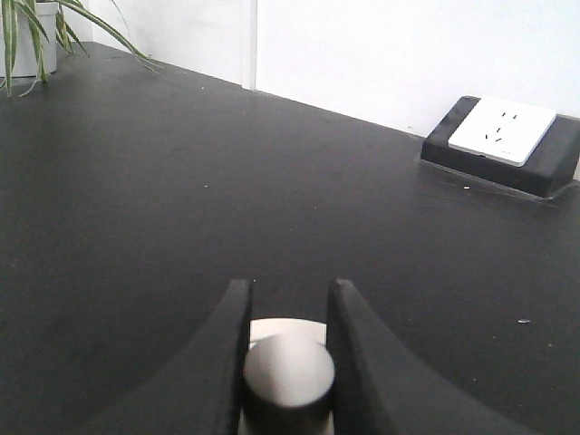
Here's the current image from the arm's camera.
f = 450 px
Operator: Depth to the spot at (304, 287), please. In mm, please. Leave out the unit.
Robot: 308
Operator: Estimate the distance between the camera and the spot at (212, 179). In mm, please. Leave out the unit.
Robot: 470
Operator: I want to know how far the spot at (293, 111) is from the camera. In mm, please. Leave out the unit.
Robot: 748
Operator: I'm checking: the spot at (278, 182) further than 1000 mm from the camera? Write 1 for yes and 0 for no.
Robot: 0
Operator: the depth at the spot at (447, 17), in mm? Leave out the unit.
Robot: 580
Operator: The spot at (39, 106) is how far from the camera, in mm? Leave out the unit.
Robot: 683
Operator: Work out how far the spot at (354, 99) is from the camera's viewpoint. In mm, please. Leave out the unit.
Robot: 721
Operator: Estimate the true distance between the spot at (304, 287) and the spot at (354, 99). In mm, please. Leave out the unit.
Robot: 481
